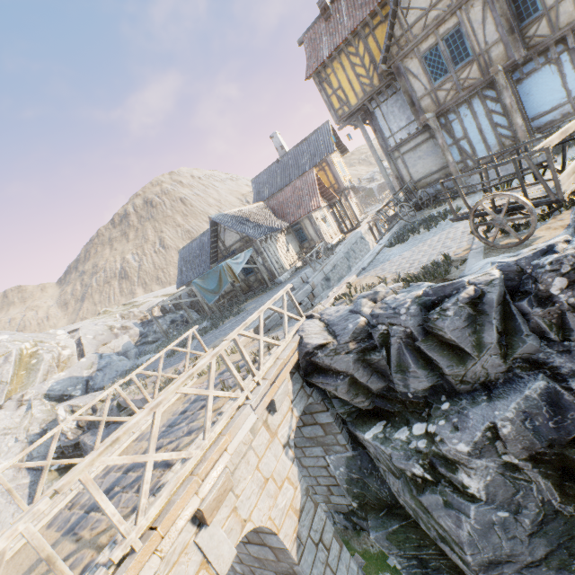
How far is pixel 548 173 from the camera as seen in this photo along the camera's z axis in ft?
31.9

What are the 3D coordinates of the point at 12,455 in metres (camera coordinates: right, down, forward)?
(-13.80, 8.40, 14.41)

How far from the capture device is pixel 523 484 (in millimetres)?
4980

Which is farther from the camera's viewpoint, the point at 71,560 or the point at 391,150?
the point at 391,150

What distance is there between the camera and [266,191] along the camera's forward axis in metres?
29.6

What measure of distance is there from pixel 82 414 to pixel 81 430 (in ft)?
2.30

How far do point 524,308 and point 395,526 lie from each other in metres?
5.84

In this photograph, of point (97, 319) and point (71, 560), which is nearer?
point (71, 560)

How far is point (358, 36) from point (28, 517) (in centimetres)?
2045

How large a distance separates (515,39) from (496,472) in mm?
14586

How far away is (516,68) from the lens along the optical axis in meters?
12.2

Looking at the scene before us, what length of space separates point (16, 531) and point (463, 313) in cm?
645

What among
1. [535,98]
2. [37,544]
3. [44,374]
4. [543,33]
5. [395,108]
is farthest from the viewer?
[44,374]

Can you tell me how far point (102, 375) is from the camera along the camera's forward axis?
17969 millimetres

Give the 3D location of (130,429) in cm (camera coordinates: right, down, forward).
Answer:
(-200, 182, 367)

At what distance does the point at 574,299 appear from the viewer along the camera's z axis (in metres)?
4.30

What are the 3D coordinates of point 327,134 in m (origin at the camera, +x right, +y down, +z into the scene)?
(3.65, -13.98, 26.23)

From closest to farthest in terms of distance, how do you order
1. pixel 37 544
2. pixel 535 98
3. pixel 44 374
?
pixel 37 544
pixel 535 98
pixel 44 374

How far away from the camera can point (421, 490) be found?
5867mm

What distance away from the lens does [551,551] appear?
16.7 feet

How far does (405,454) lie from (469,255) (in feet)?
15.1

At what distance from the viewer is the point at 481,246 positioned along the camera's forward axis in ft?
22.0

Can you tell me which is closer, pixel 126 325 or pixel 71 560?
pixel 71 560
